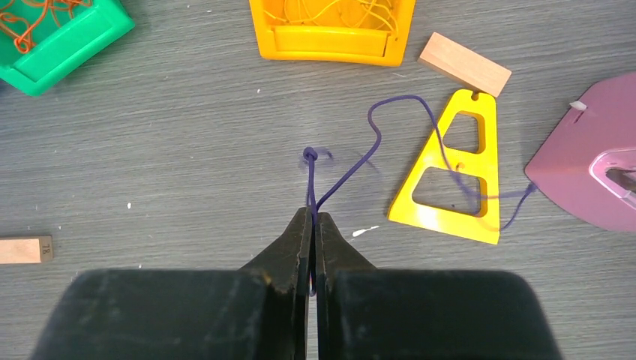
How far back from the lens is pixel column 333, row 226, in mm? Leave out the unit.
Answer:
123
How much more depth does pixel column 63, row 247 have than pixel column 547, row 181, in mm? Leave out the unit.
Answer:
64
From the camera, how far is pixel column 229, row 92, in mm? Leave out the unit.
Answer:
310
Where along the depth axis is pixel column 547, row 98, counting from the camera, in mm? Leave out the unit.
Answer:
284
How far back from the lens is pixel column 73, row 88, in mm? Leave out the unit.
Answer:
324
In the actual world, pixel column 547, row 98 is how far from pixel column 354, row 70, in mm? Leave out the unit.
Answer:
172
